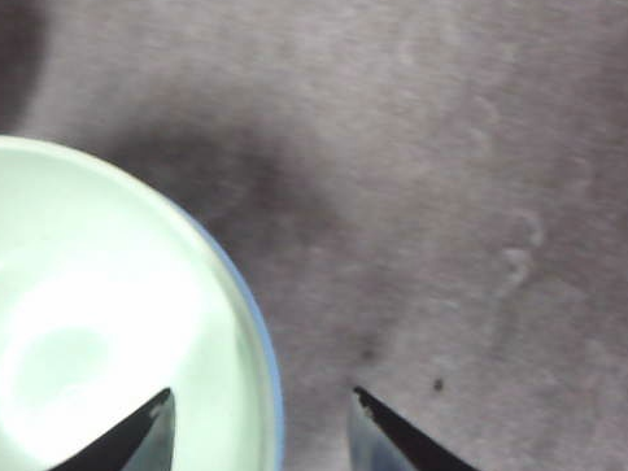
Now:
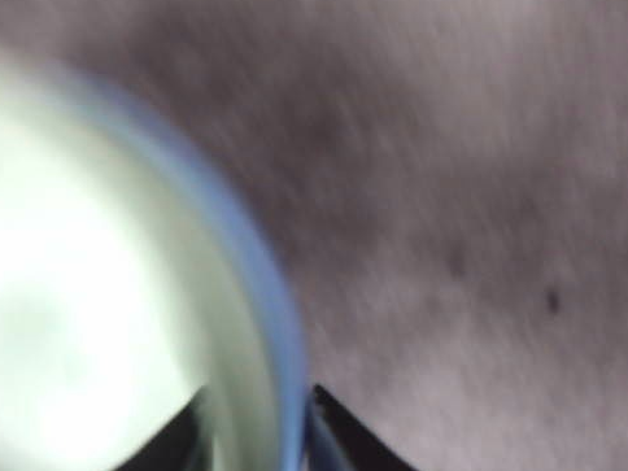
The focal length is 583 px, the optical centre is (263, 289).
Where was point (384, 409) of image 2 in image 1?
[303, 465]
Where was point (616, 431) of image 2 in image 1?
out of view
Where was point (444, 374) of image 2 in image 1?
hidden
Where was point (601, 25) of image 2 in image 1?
[478, 189]
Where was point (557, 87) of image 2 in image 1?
[447, 227]
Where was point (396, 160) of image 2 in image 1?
[328, 264]
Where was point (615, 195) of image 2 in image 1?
[483, 309]
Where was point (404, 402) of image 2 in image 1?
[319, 462]
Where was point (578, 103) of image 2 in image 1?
[460, 240]
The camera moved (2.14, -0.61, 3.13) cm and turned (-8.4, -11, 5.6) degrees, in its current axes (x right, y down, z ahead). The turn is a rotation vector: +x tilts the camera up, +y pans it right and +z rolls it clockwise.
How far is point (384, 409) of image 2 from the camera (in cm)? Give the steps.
Same point in image 1: (303, 465)
Lens distortion: small
Corrected for the turn = (303, 465) rotated by (8.4, 11, -5.6) degrees = (428, 369)
Disparity in x = 428 - 384 = 44 px
Pixels from centre = 428 - 263 = 165 px
Depth = (focal length * move right - pixels from centre * move ahead) / disparity = (583 * 2.14 - 165 * 3.13) / 44 = (1247.62 - 516.45) / 44 = 731.17 / 44 = 16.6 cm
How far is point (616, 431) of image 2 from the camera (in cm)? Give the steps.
Same point in image 1: out of view, so can't triangulate
Depth by eye: about 14.6 cm
